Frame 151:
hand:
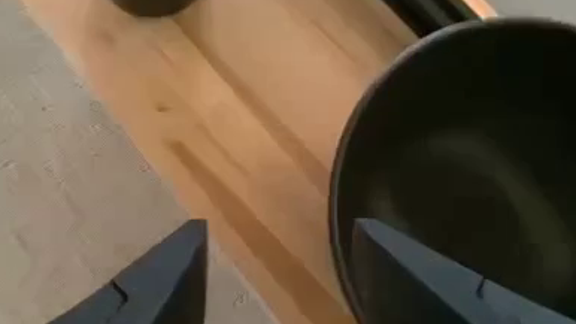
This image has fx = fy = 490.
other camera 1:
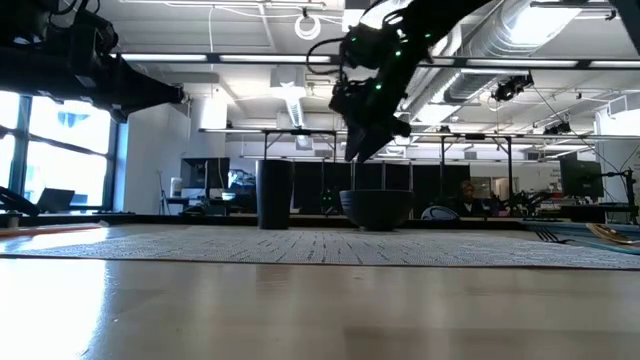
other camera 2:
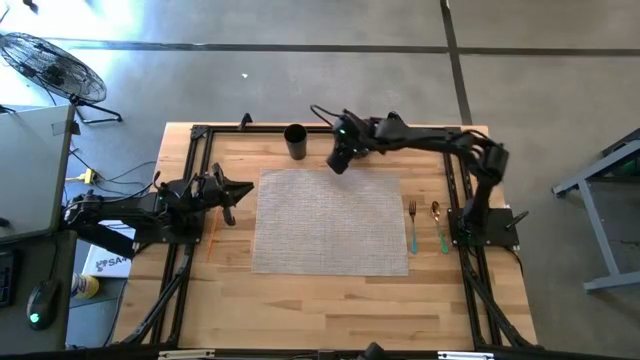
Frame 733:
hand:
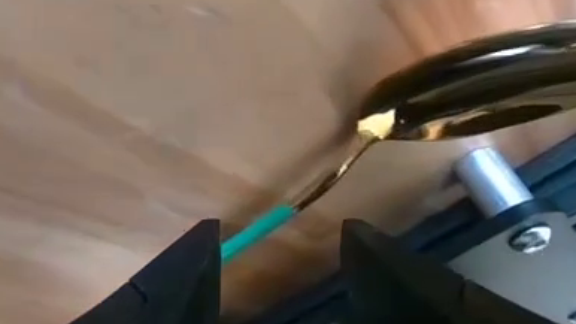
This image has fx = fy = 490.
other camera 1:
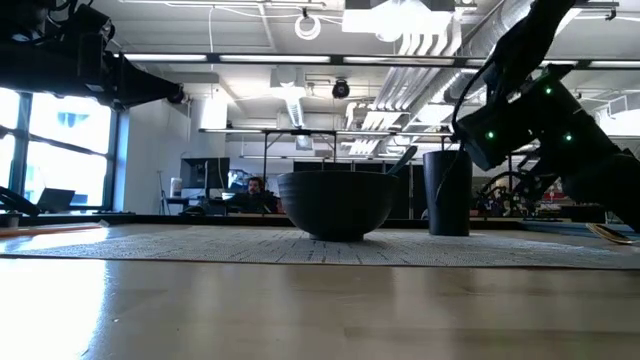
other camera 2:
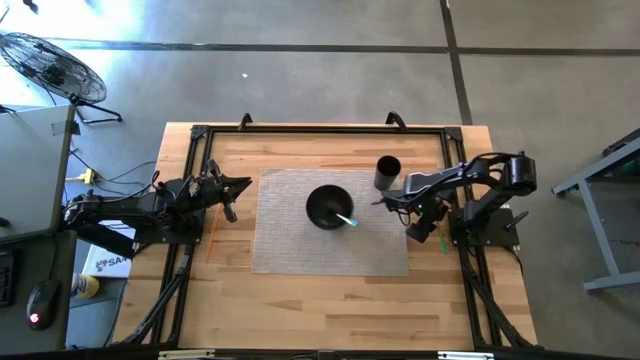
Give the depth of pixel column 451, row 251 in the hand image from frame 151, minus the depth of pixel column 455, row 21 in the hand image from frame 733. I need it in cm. 13.5 centimetres.
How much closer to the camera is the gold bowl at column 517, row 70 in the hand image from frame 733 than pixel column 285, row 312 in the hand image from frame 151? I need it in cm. 13.4 centimetres.
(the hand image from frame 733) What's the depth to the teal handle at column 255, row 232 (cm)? Approximately 12.6 centimetres.
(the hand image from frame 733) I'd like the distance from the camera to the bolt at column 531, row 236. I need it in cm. Approximately 12.4 centimetres.
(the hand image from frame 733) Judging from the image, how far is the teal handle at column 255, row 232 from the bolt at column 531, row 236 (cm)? Approximately 6.7 centimetres.
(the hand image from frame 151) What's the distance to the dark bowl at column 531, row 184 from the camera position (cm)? Approximately 22.8 centimetres.
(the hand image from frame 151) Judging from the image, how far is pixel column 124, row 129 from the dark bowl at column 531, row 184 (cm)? Approximately 19.0 centimetres.
